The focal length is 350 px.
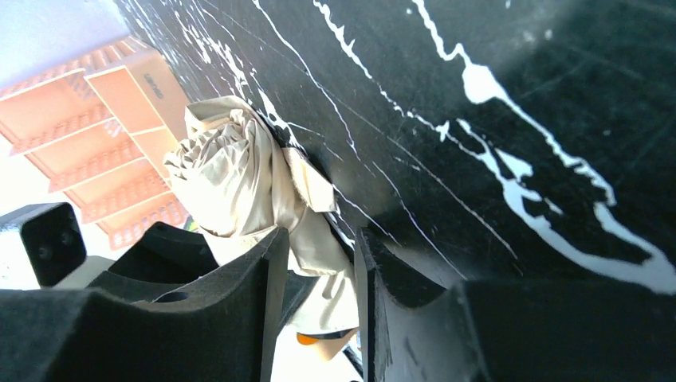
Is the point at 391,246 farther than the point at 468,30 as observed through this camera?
Yes

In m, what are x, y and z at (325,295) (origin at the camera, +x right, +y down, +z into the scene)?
(-0.008, 0.059, 0.201)

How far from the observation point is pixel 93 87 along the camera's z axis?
0.426 metres

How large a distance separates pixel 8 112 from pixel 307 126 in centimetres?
71.8

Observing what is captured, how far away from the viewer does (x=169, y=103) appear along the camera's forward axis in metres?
0.429

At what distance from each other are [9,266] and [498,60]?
246 millimetres

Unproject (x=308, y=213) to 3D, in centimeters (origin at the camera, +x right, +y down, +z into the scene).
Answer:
(-1.5, 1.0, 17.8)

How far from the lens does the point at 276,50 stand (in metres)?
0.117

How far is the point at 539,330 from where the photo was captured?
3.1 centimetres

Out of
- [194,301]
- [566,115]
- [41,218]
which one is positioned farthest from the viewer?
[41,218]

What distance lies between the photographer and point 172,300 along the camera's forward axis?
71 mm

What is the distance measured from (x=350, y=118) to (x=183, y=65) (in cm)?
26.9

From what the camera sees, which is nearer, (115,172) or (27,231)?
(27,231)

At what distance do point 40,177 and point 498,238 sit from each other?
957 mm

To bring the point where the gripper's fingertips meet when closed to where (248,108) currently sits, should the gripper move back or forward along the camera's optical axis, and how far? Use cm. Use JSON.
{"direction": "forward", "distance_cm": 4.3}

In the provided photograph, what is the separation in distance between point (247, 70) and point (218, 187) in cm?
5.5

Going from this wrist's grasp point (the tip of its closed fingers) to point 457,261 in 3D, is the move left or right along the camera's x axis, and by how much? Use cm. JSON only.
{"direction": "right", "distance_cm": 4.1}

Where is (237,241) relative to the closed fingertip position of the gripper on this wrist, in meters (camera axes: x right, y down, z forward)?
(-0.042, 0.006, 0.022)

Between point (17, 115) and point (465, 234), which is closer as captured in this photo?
point (465, 234)

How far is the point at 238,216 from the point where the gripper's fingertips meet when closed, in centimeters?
4.4

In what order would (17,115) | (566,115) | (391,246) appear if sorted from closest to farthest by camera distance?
(566,115), (391,246), (17,115)

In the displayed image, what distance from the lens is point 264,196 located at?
6.54 inches

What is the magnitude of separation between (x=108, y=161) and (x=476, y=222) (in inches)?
28.92

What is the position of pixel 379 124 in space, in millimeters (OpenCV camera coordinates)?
(10, -18, 90)

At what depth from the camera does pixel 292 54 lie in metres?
0.108

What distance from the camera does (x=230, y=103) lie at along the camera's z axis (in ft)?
0.644

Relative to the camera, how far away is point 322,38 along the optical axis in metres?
0.088
